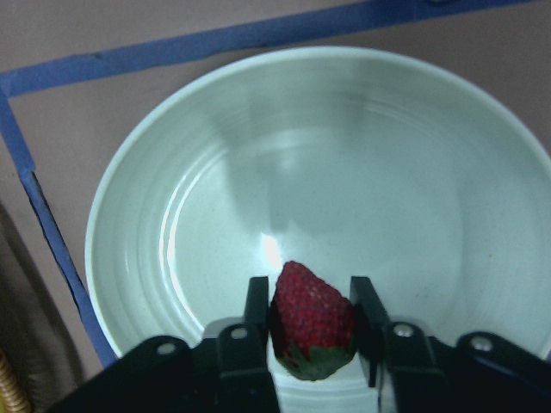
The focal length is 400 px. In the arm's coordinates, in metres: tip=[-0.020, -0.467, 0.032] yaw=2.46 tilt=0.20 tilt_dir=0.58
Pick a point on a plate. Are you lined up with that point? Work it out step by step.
Plate: at (345, 161)
Spot straight below the gripper: (311, 302)
Offset right in the image ≈ 0.014 m
Offset up in the image ≈ 0.050 m
Image right, in the arm's axes = (cos(yaw), sin(yaw)) = (cos(2.46), sin(2.46)) = (-0.777, 0.630)
Image up, in the arm's axes = (-sin(yaw), cos(yaw)) = (-0.630, -0.777)
Move = offset right × image right + offset up × image up = 0.014 × (-0.777, 0.630) + 0.050 × (-0.630, -0.777) = (-0.042, -0.030) m
New position = tip + move = (-0.020, -0.467) + (-0.042, -0.030) = (-0.062, -0.497) m
Distance to move = √((-0.042)² + (-0.030)²) = 0.052 m
Lined up (within 0.02 m)? 0.052 ≥ 0.02, so no
